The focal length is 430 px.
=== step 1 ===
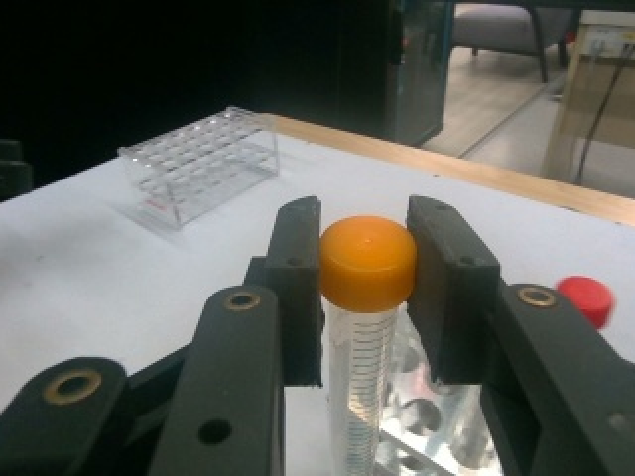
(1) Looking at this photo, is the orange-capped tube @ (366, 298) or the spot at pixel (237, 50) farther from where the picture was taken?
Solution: The spot at pixel (237, 50).
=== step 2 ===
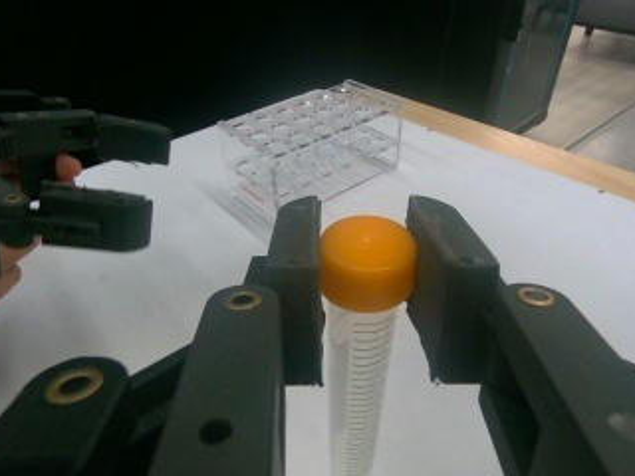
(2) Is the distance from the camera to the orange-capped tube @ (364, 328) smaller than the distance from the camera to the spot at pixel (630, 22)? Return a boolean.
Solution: True
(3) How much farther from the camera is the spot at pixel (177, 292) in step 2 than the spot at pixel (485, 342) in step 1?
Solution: 23.9cm.
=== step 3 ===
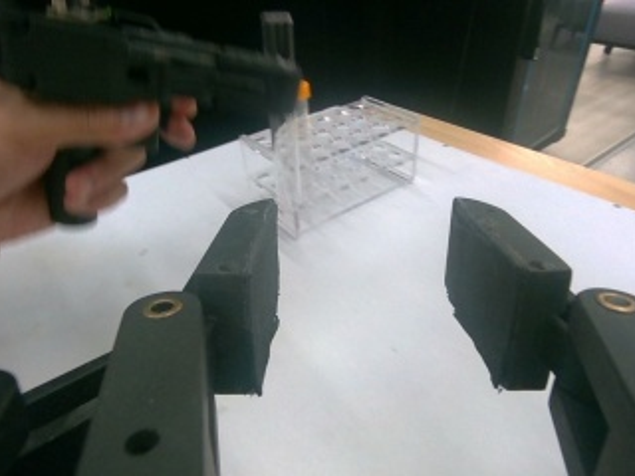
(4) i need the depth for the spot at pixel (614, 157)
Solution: 192.3cm.
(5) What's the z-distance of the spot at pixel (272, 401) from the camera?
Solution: 25.7cm.
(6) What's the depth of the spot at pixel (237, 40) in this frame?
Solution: 112.2cm.
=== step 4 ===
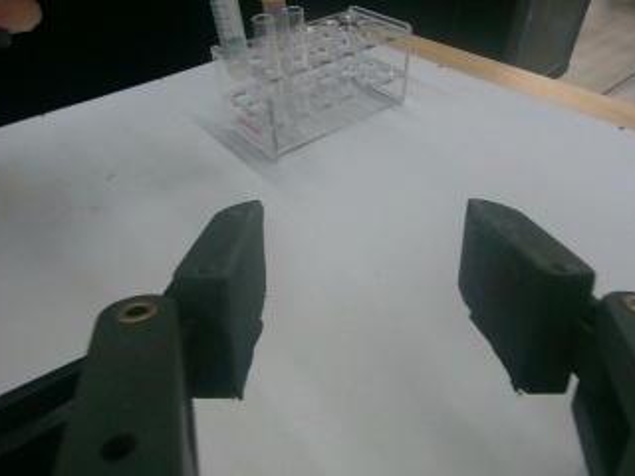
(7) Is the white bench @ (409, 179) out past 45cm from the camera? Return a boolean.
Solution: False
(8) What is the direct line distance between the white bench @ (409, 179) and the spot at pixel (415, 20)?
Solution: 126.9cm.
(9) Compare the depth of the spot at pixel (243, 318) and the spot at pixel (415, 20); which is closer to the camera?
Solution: The spot at pixel (243, 318).
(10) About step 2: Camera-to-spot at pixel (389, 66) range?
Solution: 148.3cm.
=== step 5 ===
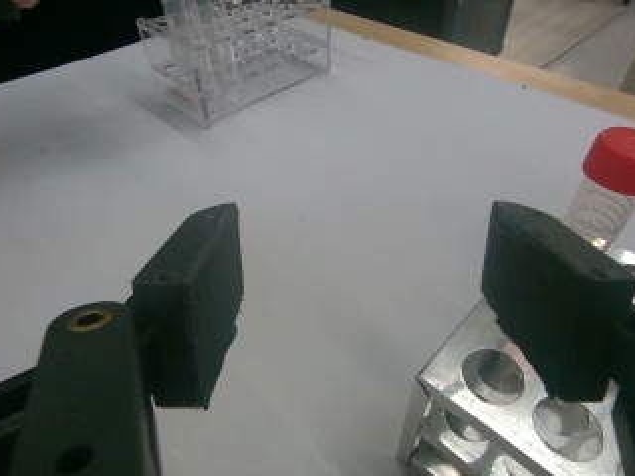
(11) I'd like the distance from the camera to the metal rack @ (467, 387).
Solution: 12.9cm.
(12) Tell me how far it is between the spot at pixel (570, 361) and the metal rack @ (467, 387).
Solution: 6.0cm.
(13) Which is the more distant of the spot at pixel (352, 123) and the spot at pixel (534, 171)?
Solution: The spot at pixel (352, 123).
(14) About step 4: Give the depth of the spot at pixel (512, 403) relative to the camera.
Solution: 20.1cm.
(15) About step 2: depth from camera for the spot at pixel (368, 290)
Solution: 9.0cm.
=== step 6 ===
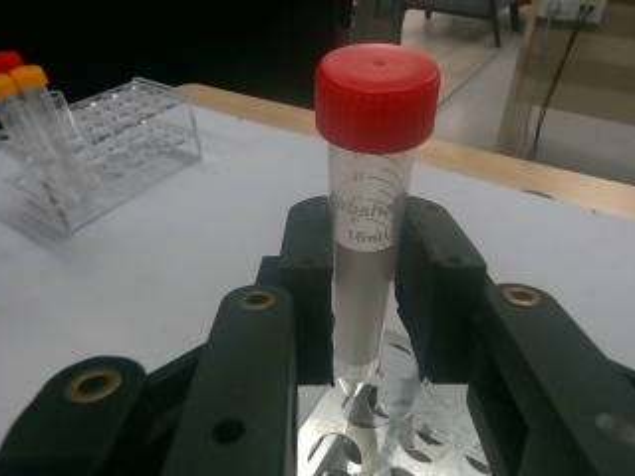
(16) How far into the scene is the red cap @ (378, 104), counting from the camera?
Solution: 5.7cm.
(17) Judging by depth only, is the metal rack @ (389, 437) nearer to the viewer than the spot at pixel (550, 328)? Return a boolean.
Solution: False
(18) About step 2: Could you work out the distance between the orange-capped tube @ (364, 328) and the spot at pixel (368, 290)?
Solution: 1.1cm.
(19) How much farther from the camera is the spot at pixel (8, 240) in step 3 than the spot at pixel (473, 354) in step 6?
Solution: 16.3cm.
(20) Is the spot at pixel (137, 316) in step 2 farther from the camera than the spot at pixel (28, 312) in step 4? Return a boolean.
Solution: True
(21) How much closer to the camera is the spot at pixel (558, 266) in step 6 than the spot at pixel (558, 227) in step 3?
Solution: 6.0cm.
